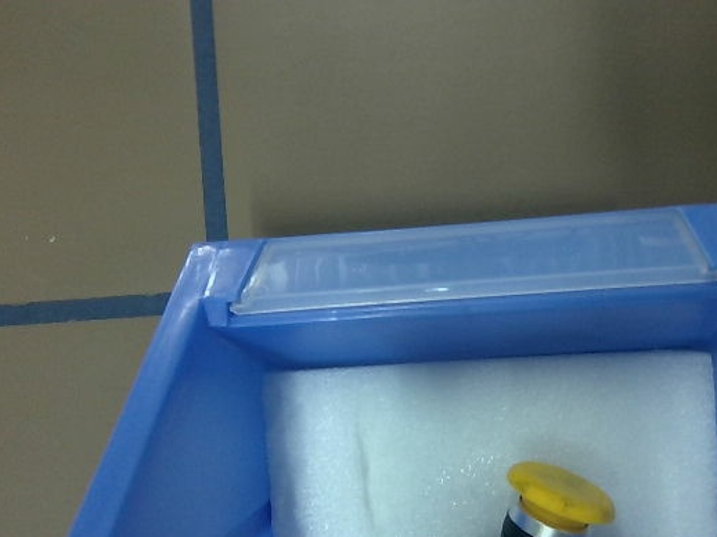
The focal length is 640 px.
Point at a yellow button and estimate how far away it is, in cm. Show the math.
Position in the image: (559, 498)
Edges: (508, 473), (607, 522)
Apparent span = sqrt((607 - 508)^2 + (522 - 473)^2) = 110 px
Physical span: about 3.6 cm
Distance from the camera = focal length * physical span / apparent span = 640 * 3.6 / 110 = 20.9 cm
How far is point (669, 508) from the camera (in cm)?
23.9
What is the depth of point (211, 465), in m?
0.213
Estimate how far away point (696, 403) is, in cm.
23.8
